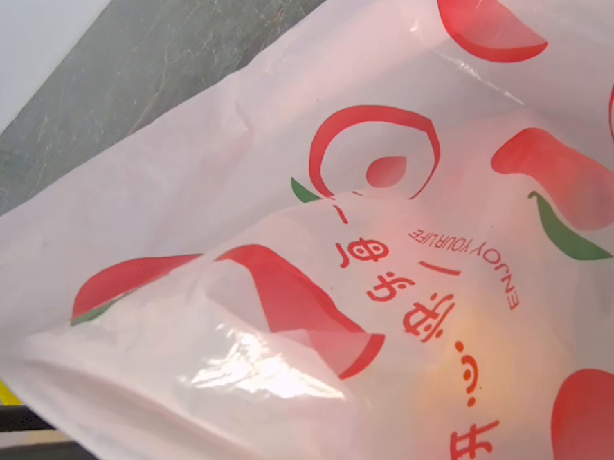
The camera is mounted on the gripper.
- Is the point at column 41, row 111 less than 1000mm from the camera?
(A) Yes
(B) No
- (A) Yes
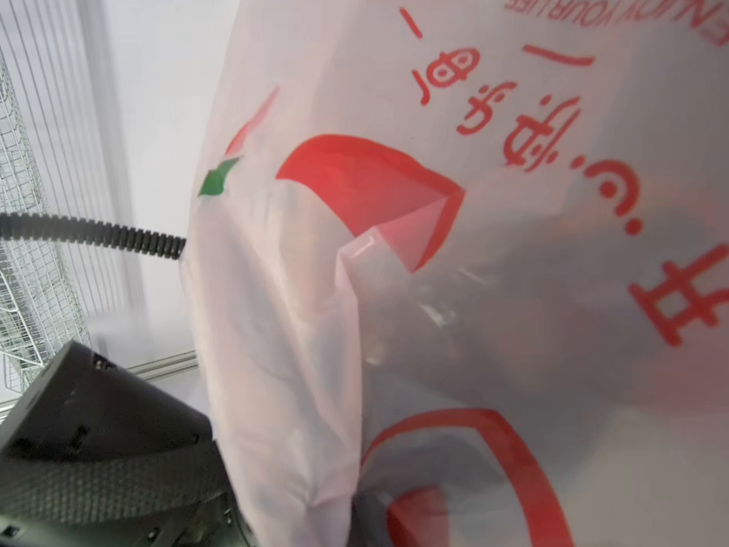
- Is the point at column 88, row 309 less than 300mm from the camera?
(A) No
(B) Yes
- (A) No
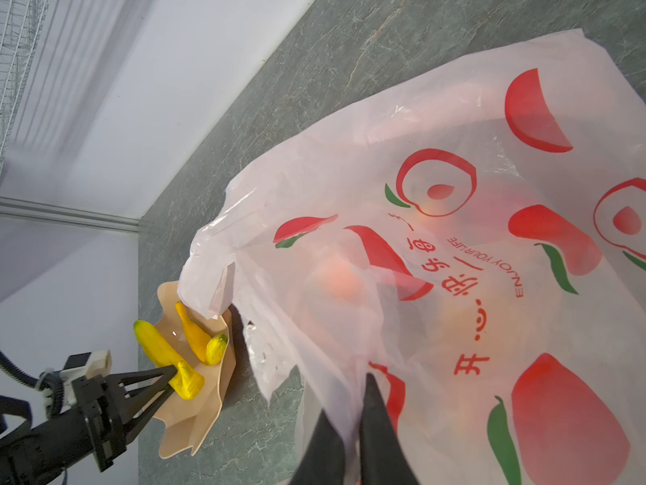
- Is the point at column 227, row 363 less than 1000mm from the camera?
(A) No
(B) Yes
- (B) Yes
